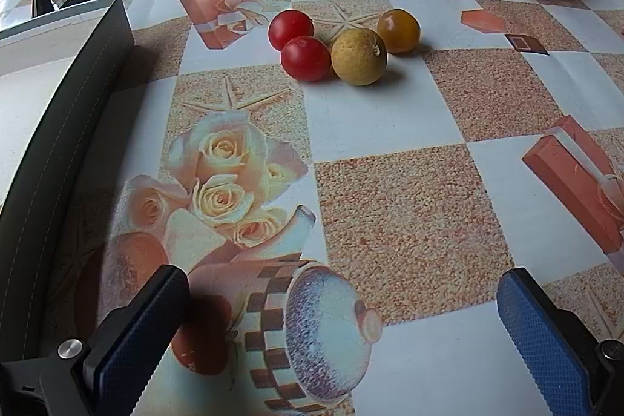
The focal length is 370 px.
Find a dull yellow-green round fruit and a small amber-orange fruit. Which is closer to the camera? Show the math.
Dull yellow-green round fruit: pixel (359, 57), depth ~ 15.6 cm
Small amber-orange fruit: pixel (399, 29), depth ~ 17.7 cm
Comparison: 15.6 < 17.7
Closer: dull yellow-green round fruit
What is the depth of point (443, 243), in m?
0.12
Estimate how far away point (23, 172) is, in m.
0.10
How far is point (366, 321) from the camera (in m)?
0.11
